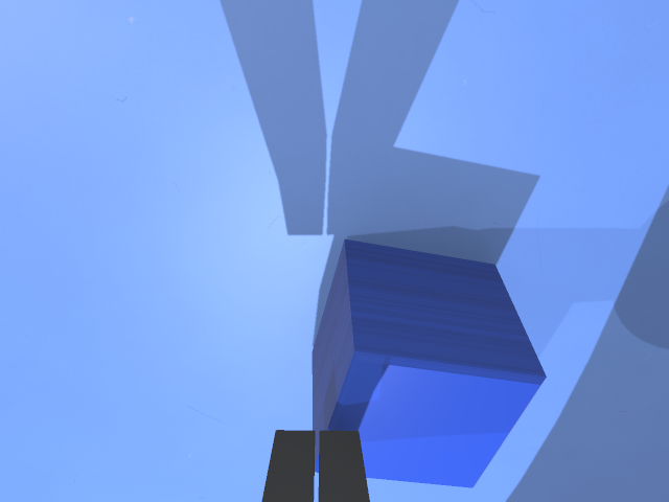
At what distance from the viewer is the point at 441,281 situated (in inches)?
6.05

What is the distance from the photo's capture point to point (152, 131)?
140 mm

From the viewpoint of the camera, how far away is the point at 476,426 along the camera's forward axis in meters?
0.139

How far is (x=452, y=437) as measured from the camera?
0.465 ft

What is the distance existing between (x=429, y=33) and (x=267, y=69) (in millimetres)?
40

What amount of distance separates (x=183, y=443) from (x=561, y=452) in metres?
0.158

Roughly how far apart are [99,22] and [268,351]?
0.371ft

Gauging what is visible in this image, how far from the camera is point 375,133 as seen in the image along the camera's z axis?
143 mm

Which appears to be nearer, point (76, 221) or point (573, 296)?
point (76, 221)

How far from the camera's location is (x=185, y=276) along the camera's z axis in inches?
6.62

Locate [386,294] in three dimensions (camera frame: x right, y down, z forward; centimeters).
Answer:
(1.4, 1.1, 14.3)

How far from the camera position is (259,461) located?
22.6 cm

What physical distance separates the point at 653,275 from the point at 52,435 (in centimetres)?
22.5

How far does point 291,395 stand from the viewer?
203 millimetres

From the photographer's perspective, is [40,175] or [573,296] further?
[573,296]

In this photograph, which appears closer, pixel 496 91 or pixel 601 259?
pixel 496 91

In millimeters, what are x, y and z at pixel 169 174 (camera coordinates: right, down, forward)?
(-45, -21, 148)
